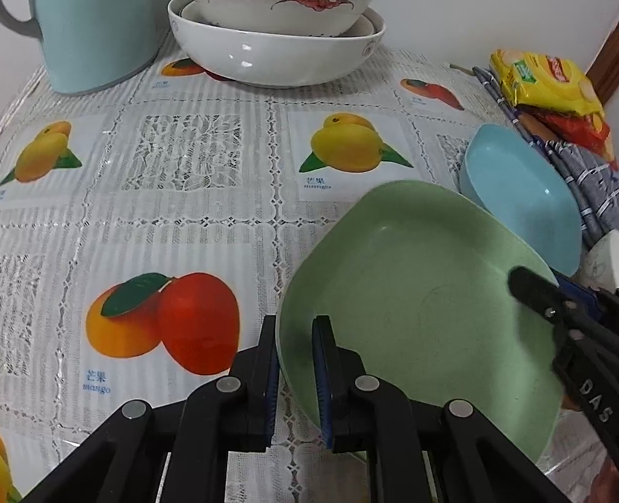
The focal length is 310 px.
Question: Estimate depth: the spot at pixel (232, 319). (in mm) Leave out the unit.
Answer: 147

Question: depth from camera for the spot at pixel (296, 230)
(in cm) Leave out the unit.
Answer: 17.6

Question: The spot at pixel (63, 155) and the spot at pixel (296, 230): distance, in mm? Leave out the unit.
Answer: 187

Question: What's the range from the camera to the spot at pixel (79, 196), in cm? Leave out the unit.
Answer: 15.7

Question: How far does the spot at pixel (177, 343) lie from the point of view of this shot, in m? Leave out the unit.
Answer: 0.135

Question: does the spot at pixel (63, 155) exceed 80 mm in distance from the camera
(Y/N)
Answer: Y

